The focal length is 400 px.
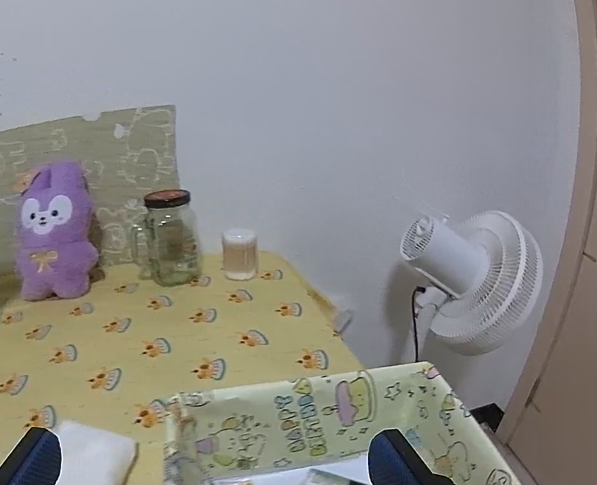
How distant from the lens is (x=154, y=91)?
23.81 inches

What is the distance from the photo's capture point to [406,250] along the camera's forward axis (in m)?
0.726

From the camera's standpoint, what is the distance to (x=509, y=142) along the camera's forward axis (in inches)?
34.61

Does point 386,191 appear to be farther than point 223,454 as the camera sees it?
Yes

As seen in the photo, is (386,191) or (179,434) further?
(386,191)

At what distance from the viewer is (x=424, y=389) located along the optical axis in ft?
0.905

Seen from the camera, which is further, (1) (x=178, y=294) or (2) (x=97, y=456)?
(1) (x=178, y=294)

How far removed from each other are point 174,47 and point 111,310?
1.449ft

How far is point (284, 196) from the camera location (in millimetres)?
740

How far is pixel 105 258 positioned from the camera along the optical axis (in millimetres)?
659

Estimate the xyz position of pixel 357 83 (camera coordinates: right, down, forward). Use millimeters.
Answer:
(121, -303, 716)

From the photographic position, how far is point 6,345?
1.356 ft

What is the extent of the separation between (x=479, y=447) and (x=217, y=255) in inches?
23.07

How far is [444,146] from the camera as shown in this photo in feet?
2.697

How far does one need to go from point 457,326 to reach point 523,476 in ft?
2.805

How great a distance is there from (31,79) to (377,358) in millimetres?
949

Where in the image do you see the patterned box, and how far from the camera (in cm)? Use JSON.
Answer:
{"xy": [347, 416], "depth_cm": 26.8}

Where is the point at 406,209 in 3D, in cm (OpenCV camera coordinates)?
(23.2, -7.7, 83.9)
